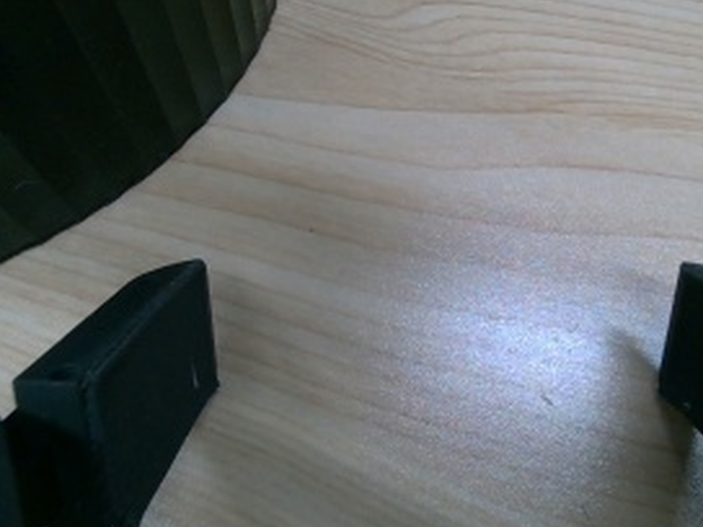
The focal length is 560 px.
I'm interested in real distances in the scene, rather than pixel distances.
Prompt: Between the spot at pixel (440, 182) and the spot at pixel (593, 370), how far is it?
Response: Around 4.9 cm.

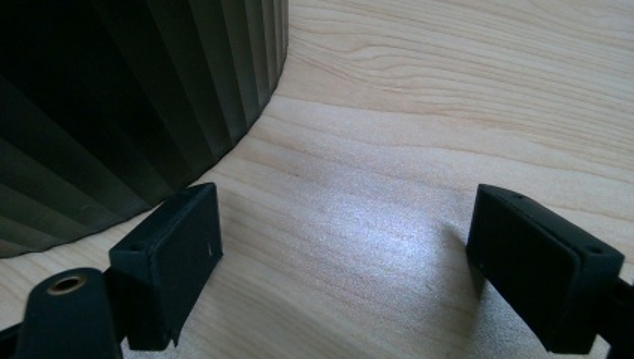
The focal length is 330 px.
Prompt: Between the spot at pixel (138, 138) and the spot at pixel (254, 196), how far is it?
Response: Around 4.2 cm.

